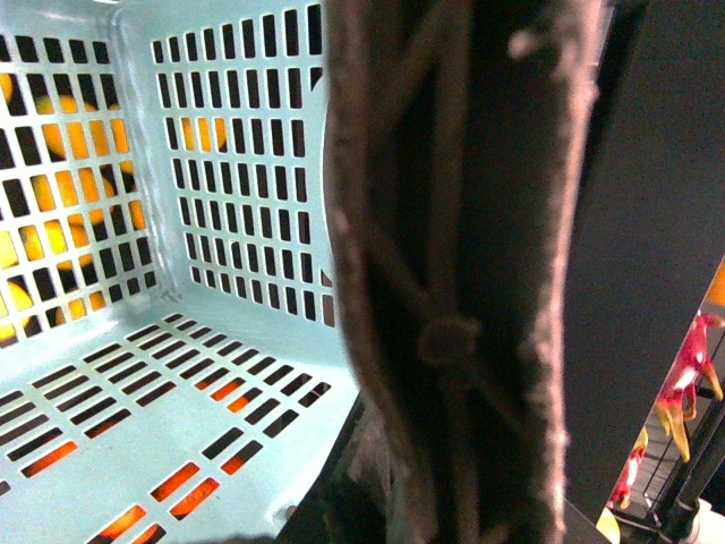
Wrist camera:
**Point (x=34, y=373) from point (x=344, y=436), distance?
Options: 43cm | 28cm**
28cm

**Is point (x=168, y=500) nearer to the point the photo was taken from than point (x=45, y=264)?
Options: Yes | No**
Yes

**Does point (x=255, y=128) appear closer to the camera than point (x=344, y=436) in this picture?
Options: Yes | No**
No

